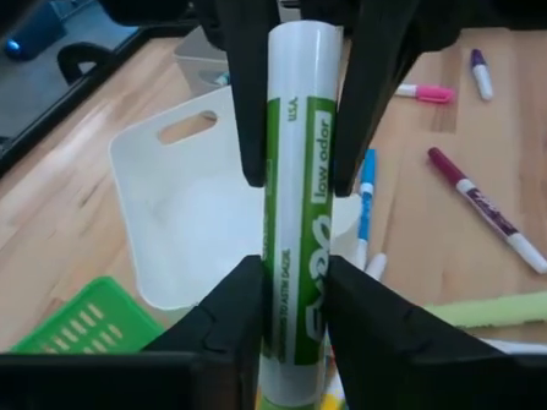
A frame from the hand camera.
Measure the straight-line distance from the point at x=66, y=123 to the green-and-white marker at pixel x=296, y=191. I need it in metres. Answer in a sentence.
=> It's about 0.541 m.
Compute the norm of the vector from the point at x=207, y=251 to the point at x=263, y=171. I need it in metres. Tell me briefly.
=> About 0.234 m apart.
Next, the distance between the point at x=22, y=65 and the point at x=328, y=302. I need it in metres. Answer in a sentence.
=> I get 3.757 m.
